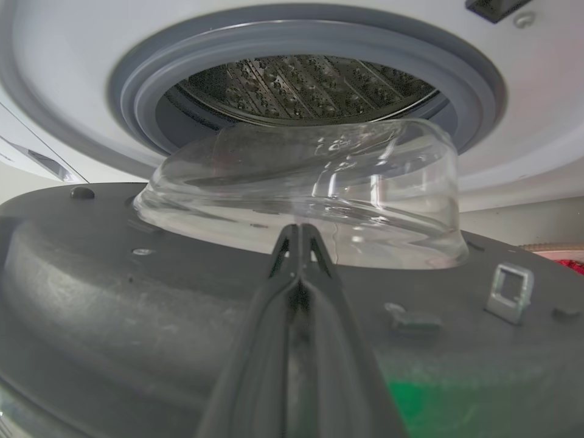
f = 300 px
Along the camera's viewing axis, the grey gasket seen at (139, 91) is 22.0 centimeters out.
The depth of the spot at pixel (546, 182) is 34.8 centimeters.
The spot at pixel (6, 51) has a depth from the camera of 16.4 centimeters.
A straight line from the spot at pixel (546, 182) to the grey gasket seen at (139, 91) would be 43.5 centimeters long.
